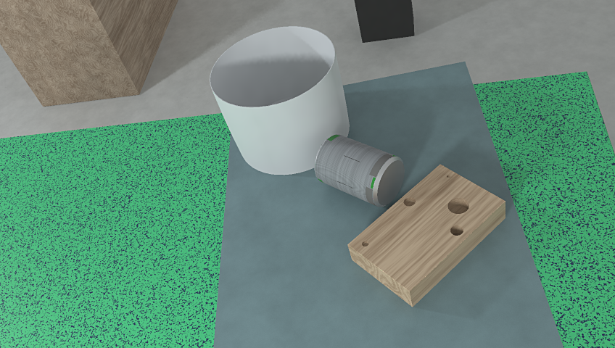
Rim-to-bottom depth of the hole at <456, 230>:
17 millimeters
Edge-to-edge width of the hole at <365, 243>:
9 millimeters
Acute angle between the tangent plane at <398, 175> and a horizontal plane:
90°
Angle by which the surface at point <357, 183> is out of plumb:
27°
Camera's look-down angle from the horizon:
45°
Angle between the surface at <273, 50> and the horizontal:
89°
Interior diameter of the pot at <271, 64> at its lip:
190 millimeters
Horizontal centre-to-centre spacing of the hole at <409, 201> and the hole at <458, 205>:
64 millimeters
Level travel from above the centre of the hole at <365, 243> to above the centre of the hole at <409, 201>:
87 millimeters
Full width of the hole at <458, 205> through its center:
27 millimeters
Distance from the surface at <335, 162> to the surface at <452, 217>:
178 millimeters
